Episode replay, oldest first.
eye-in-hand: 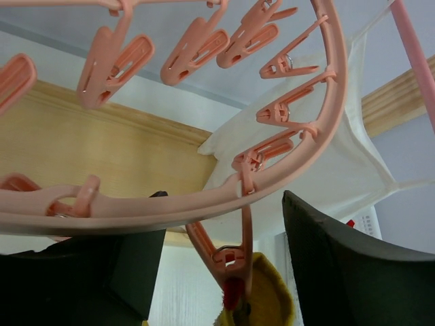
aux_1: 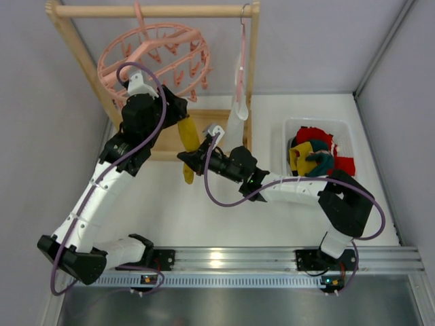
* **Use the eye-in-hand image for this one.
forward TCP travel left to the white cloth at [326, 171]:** 4.2 inches.
